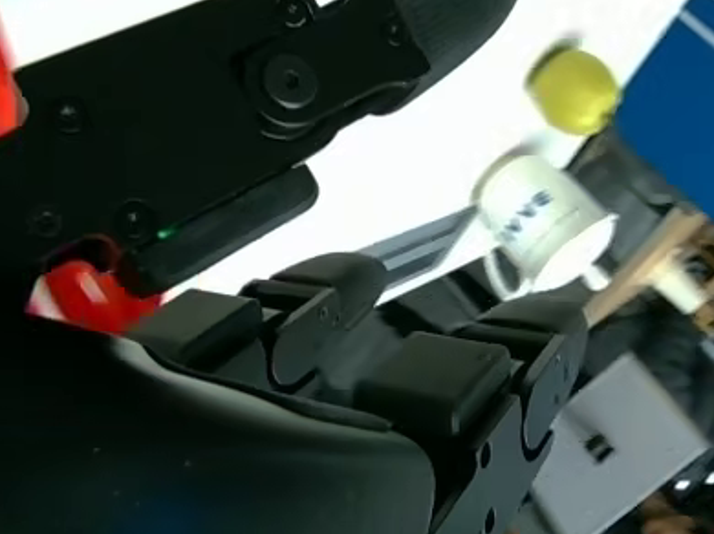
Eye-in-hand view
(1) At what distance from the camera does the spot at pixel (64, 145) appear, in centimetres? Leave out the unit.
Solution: 7.5
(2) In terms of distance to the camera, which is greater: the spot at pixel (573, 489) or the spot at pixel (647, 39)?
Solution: spot at pixel (573, 489)
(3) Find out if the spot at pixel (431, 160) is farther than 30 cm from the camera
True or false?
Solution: True
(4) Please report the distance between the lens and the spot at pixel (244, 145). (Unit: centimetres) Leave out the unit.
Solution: 8.5
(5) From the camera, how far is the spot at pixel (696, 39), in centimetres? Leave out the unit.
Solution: 107.1
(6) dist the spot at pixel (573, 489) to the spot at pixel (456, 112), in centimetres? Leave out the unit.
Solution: 133.6
